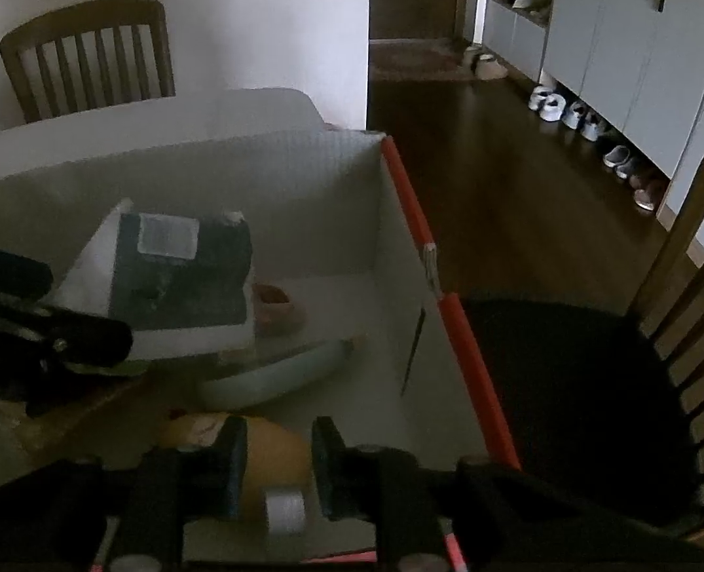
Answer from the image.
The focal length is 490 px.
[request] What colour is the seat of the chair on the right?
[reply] The seat of the chair on the right is black.
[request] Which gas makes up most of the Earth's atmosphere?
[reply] Nitrogen
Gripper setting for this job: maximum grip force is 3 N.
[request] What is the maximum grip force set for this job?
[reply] 3 N
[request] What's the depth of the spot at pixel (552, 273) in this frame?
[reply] 1.442 m.
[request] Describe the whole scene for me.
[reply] A gripper is reaching over an open box that holds several items, including a bag-like package and a rounded yellow-orange object. Around it are a table and chairs in a dim room. Farther back, a row of shoes sits along the bottom of some cabinets near a doorway.
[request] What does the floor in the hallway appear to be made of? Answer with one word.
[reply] Wood
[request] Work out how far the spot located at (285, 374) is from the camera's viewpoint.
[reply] 0.226 m.
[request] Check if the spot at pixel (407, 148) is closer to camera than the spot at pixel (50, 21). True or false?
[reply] False.
